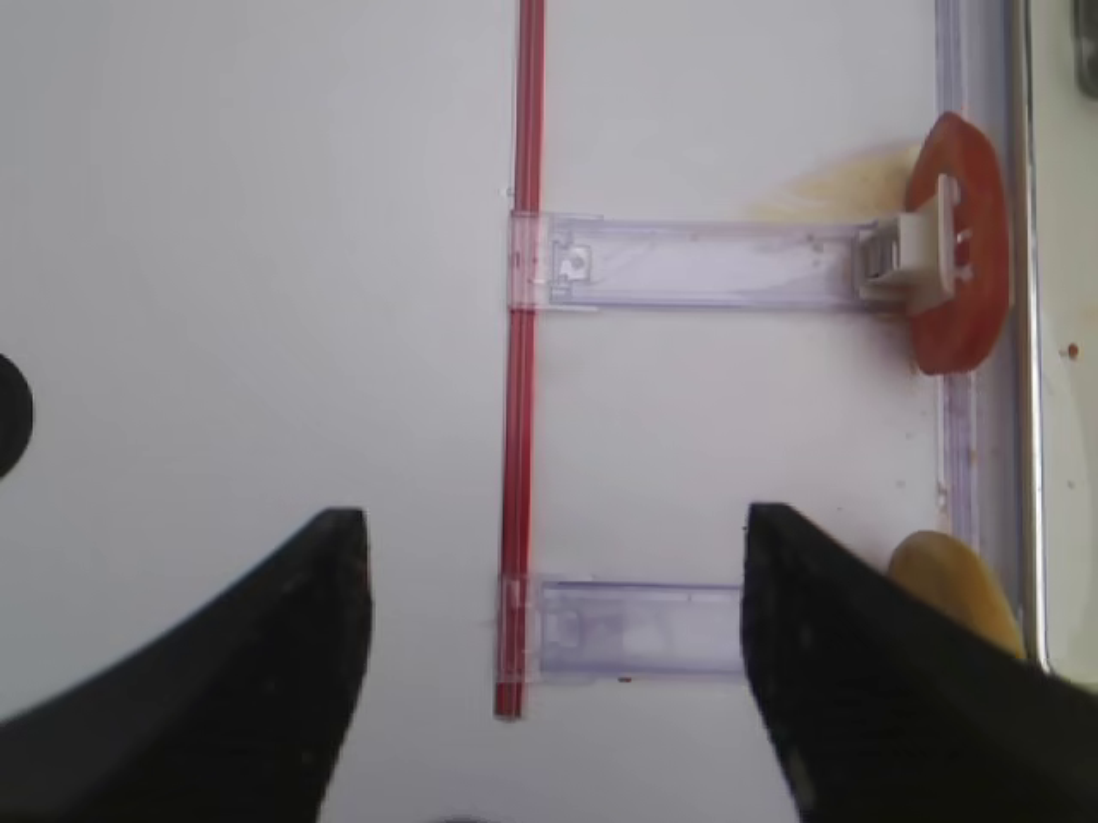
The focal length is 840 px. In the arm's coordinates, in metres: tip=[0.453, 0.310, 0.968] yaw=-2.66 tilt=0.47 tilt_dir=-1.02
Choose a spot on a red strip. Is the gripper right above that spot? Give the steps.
Red strip: pixel (522, 342)
Where the gripper would land: (566, 495)
Error right in the picture: about -0.017 m
Error up in the picture: about 0.060 m
Picture right, in the arm's axes = (cos(yaw), sin(yaw)) = (cos(-2.66), sin(-2.66)) = (-0.886, -0.463)
Picture up, in the arm's axes = (-sin(yaw), cos(yaw)) = (0.463, -0.886)
Move = error right * picture right + error up * picture up = -0.017 * (-0.886, -0.463) + 0.060 * (0.463, -0.886) = (0.043, -0.045) m
New position = tip + move = (0.453, 0.310) + (0.043, -0.045) = (0.496, 0.265) m
Distance to move = sqrt(0.043^2 + (-0.045)^2) = 0.062 m
Lined up (within 0.02 m)? 0.062 >= 0.02, so no
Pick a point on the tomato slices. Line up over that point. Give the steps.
Tomato slices: pixel (954, 251)
Where the gripper would land: (566, 495)
Error right in the picture: about 0.127 m
Error up in the picture: about 0.081 m
Picture right, in the arm's axes = (cos(yaw), sin(yaw)) = (cos(-2.66), sin(-2.66)) = (-0.886, -0.463)
Picture up, in the arm's axes = (-sin(yaw), cos(yaw)) = (0.463, -0.886)
Move = error right * picture right + error up * picture up = 0.127 * (-0.886, -0.463) + 0.081 * (0.463, -0.886) = (-0.075, -0.131) m
New position = tip + move = (0.453, 0.310) + (-0.075, -0.131) = (0.378, 0.179) m
Distance to move = sqrt((-0.075)^2 + (-0.131)^2) = 0.151 m
Lined up before moving (within 0.02 m)? 0.151 >= 0.02, so no
